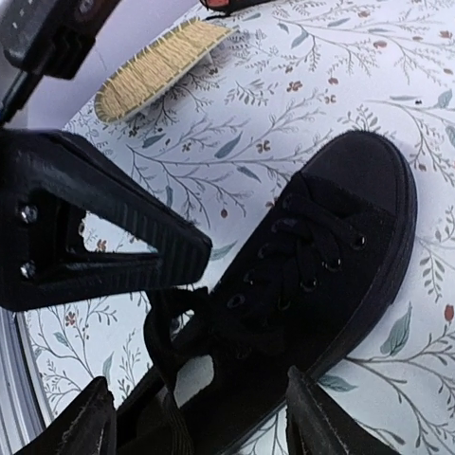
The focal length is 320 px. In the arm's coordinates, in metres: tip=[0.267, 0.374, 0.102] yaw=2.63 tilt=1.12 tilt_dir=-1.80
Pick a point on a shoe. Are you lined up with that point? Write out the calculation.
Shoe: at (315, 277)
Where the gripper would land, going straight down: (266, 397)
Error right in the image ≈ 0.033 m
Error up in the image ≈ 0.053 m
Image right, in the arm's axes = (cos(yaw), sin(yaw)) = (cos(2.63), sin(2.63)) = (-0.872, 0.490)
Image up, in the arm's axes = (-sin(yaw), cos(yaw)) = (-0.490, -0.872)
Move = error right × image right + error up × image up = 0.033 × (-0.872, 0.490) + 0.053 × (-0.490, -0.872) = (-0.055, -0.030) m
Target = tip + move = (0.267, 0.374) + (-0.055, -0.030) = (0.212, 0.344) m
Distance to move = √((-0.055)² + (-0.030)²) = 0.063 m
Lined up (within 0.02 m)? 0.063 ≥ 0.02, so no
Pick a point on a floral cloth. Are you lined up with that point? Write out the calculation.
Floral cloth: at (311, 70)
Where the gripper would land, going straight down: (266, 397)
Error right in the image ≈ 0.081 m
Error up in the image ≈ 0.276 m
Image right, in the arm's axes = (cos(yaw), sin(yaw)) = (cos(2.63), sin(2.63)) = (-0.872, 0.490)
Image up, in the arm's axes = (-sin(yaw), cos(yaw)) = (-0.490, -0.872)
Move = error right × image right + error up × image up = 0.081 × (-0.872, 0.490) + 0.276 × (-0.490, -0.872) = (-0.206, -0.201) m
Target = tip + move = (0.267, 0.374) + (-0.206, -0.201) = (0.061, 0.173) m
Distance to move = √((-0.206)² + (-0.201)²) = 0.288 m
Lined up (within 0.02 m)? 0.288 ≥ 0.02, so no
